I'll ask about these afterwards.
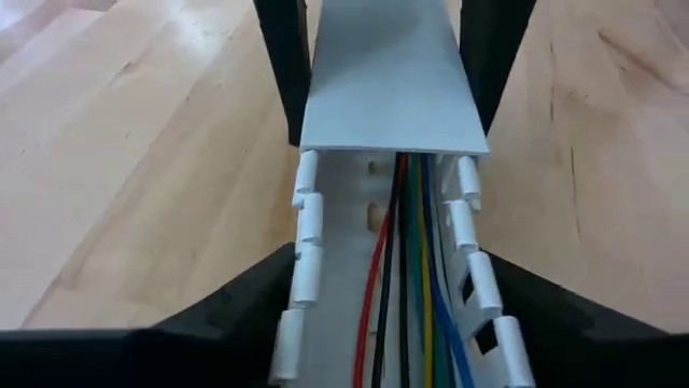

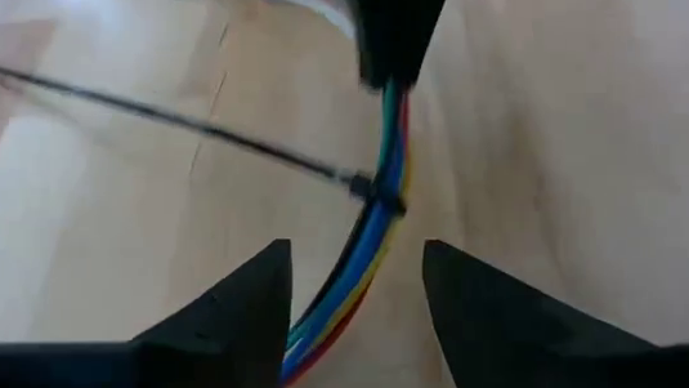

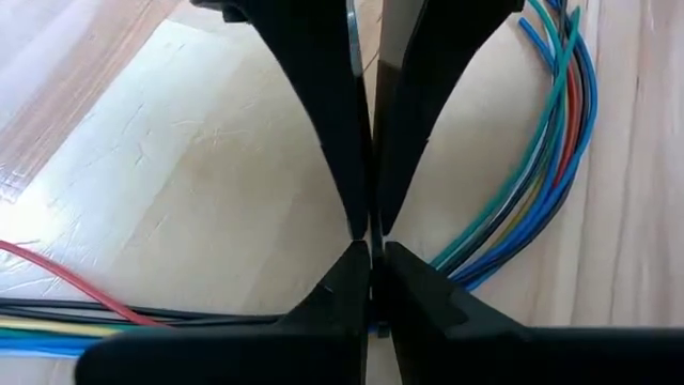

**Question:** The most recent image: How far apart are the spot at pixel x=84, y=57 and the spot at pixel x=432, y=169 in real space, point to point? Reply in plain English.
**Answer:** Straight-line distance, the spot at pixel x=84, y=57 to the spot at pixel x=432, y=169: 16.2 cm.

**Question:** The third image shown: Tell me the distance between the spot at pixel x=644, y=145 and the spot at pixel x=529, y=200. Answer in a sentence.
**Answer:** The spot at pixel x=644, y=145 and the spot at pixel x=529, y=200 are 6.0 cm apart.

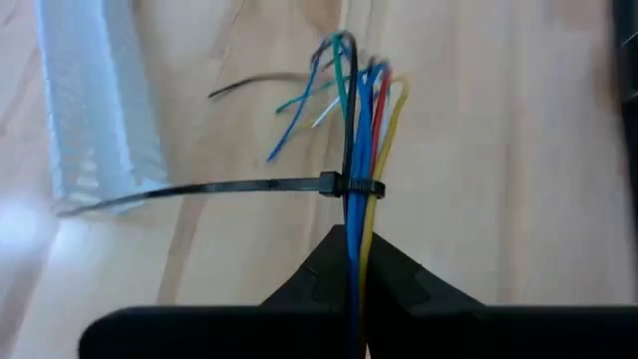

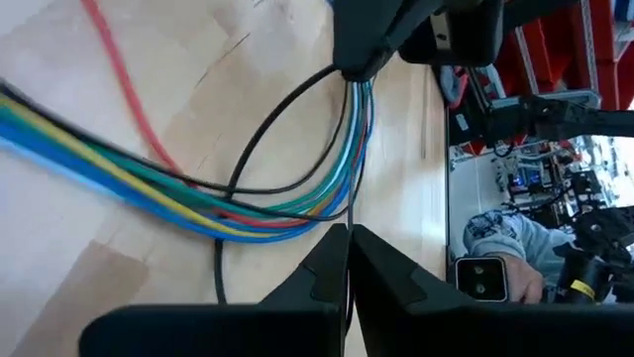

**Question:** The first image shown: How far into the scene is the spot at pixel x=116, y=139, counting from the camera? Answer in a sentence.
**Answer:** The distance from the camera to the spot at pixel x=116, y=139 comes out to 18.3 cm.

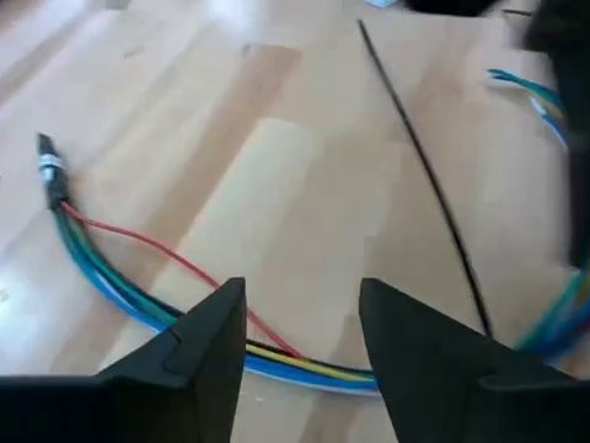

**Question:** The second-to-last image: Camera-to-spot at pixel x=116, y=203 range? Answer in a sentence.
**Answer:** The z-distance from the camera to the spot at pixel x=116, y=203 is 10.1 cm.

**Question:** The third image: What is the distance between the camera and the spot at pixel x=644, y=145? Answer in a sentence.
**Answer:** Measured from the camera, the spot at pixel x=644, y=145 is 14.6 cm away.

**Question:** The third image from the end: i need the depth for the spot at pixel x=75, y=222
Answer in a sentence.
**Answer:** As far as I can tell, the spot at pixel x=75, y=222 is 25.3 cm from the camera.

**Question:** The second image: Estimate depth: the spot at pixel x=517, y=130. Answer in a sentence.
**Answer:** The range from the camera to the spot at pixel x=517, y=130 is 17.2 cm.

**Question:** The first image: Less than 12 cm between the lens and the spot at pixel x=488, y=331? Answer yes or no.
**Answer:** Yes

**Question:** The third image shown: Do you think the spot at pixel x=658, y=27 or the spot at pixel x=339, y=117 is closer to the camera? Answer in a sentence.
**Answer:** Of the two, the spot at pixel x=658, y=27 and the spot at pixel x=339, y=117, the one nearest the camera is the spot at pixel x=339, y=117.

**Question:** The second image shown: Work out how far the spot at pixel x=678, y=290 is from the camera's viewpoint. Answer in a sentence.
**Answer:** The spot at pixel x=678, y=290 has a depth from the camera of 14.0 cm.

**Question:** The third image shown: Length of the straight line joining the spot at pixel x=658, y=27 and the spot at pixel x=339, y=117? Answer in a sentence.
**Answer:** The 3D distance between the spot at pixel x=658, y=27 and the spot at pixel x=339, y=117 comes to 18.1 cm.

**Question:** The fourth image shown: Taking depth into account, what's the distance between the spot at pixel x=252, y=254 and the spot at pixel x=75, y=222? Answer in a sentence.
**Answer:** Measured in 3D, the distance from the spot at pixel x=252, y=254 to the spot at pixel x=75, y=222 is 14.7 cm.

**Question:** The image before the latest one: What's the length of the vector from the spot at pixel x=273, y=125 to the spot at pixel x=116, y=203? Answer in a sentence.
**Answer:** Measured point to point, the spot at pixel x=273, y=125 and the spot at pixel x=116, y=203 are 8.6 cm apart.

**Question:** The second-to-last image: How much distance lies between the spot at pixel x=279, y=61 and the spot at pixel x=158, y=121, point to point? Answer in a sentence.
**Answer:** The spot at pixel x=279, y=61 and the spot at pixel x=158, y=121 are 8.8 cm apart.

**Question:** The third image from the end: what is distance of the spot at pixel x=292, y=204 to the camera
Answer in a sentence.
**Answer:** Relative to the camera, the spot at pixel x=292, y=204 sits at a depth of 24.1 cm.

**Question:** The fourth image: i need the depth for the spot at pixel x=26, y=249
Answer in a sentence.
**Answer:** The spot at pixel x=26, y=249 has a depth from the camera of 24.9 cm.

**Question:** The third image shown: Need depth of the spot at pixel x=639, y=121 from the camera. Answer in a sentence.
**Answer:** As far as I can tell, the spot at pixel x=639, y=121 is 14.9 cm from the camera.

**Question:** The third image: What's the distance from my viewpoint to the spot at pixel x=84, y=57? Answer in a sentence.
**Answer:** As far as I can tell, the spot at pixel x=84, y=57 is 15.4 cm from the camera.

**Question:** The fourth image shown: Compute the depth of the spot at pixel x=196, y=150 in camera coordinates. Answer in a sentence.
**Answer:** The spot at pixel x=196, y=150 sits 25.5 cm from the camera.

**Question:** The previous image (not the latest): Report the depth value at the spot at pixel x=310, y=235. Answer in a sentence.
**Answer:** In camera coordinates, the spot at pixel x=310, y=235 has a depth of 17.3 cm.

